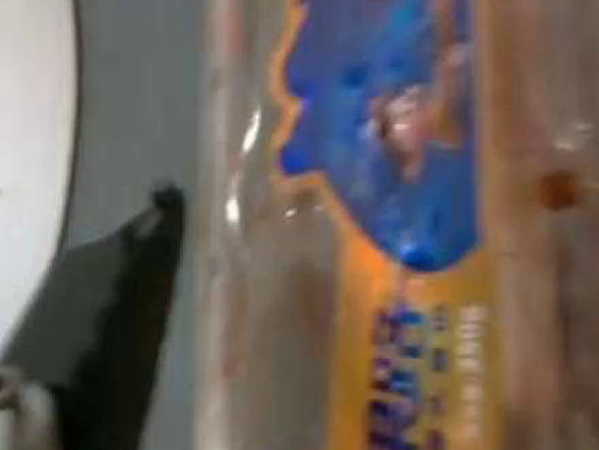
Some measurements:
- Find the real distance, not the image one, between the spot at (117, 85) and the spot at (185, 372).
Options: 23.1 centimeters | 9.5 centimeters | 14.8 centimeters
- 9.5 centimeters
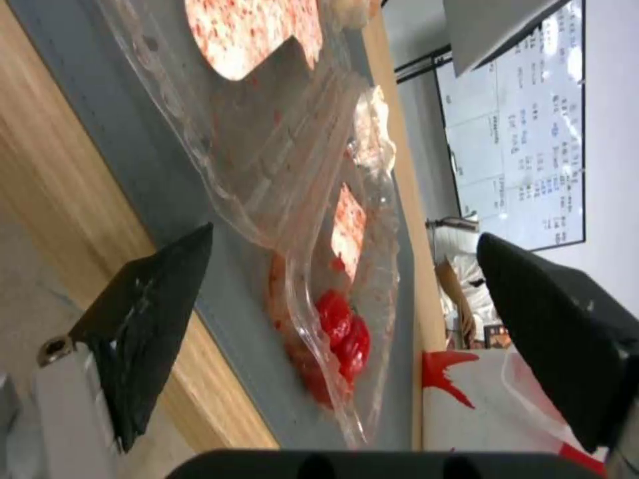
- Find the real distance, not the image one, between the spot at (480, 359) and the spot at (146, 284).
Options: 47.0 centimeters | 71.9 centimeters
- 47.0 centimeters
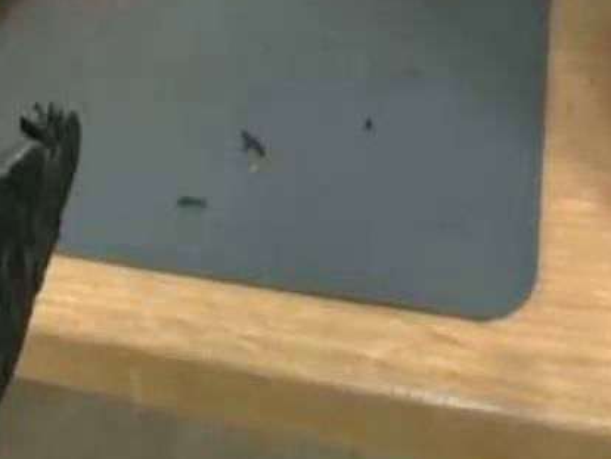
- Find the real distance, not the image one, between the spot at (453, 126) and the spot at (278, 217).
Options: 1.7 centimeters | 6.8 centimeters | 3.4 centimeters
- 6.8 centimeters
